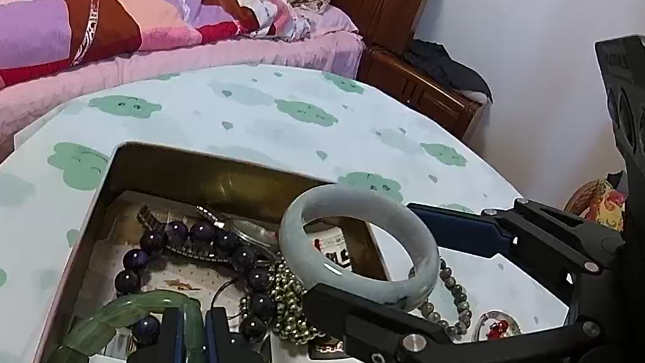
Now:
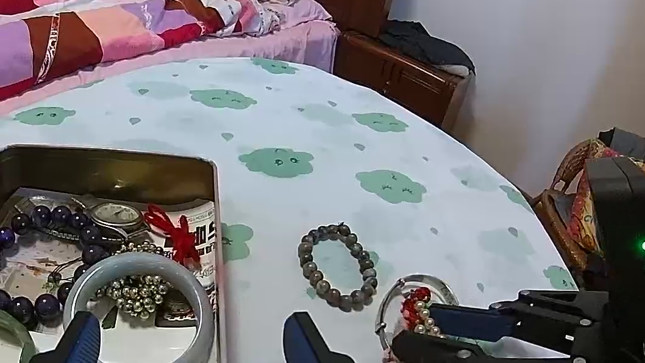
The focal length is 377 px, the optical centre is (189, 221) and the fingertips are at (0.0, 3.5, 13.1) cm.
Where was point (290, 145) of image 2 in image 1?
[378, 171]
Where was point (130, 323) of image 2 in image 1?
[289, 351]
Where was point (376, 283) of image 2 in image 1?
[470, 316]
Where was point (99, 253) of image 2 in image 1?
[265, 279]
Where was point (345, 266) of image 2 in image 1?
[442, 298]
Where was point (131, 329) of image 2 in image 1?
[291, 357]
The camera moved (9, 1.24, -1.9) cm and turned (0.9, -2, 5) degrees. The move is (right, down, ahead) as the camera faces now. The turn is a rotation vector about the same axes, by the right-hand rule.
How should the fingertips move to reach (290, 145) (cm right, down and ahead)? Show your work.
Same point in image 1: (378, 171)
Lens distortion: too large to triangulate
Depth by eye ≈ 33.1 cm
Right of the camera ≈ 9.2 cm
Down from the camera ≈ -7.0 cm
Offset = (right, down, depth) - fingertips = (9.2, -7.0, 33.1) - (0.0, 3.5, 13.1) = (9.2, -10.5, 20.0) cm
Between the fingers? no
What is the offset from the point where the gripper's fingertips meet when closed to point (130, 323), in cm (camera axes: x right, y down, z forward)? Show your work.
Same point in image 1: (289, 351)
Lens distortion: small
With the camera's turn undone = (289, 351) rotated by (-0.9, 2, -5) degrees = (315, 349)
Shift in x = 315 - 130 = 185 px
Pixels from centre = 315 - 189 = 126 px
Depth = (focal length · move right - pixels from centre · move ahead) / shift = (377 · 9 - 126 · (-1.9)) / 185 = (3393 - (-239.4)) / 185 = 3632.4 / 185 = 19.6 cm
Right of the camera ≈ -3.2 cm
Down from the camera ≈ 5.5 cm
Offset = (right, down, depth) - fingertips = (-3.2, 5.5, 19.6) - (0.0, 3.5, 13.1) = (-3.2, 2.0, 6.5) cm
Between the fingers? no
